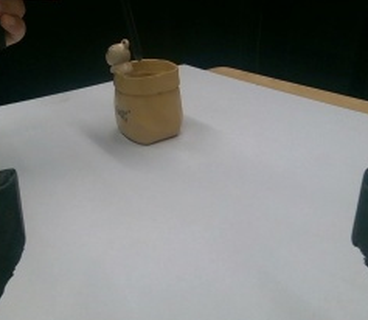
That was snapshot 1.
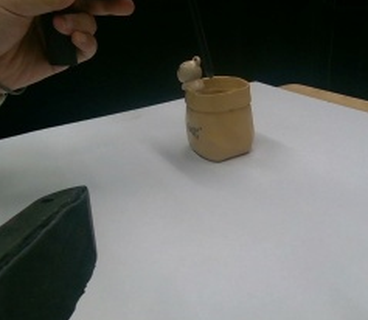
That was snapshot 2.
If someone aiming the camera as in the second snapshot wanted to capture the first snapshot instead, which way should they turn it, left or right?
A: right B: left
A

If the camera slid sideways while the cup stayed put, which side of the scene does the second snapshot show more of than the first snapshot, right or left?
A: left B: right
A

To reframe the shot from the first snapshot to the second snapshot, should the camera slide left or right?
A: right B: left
B

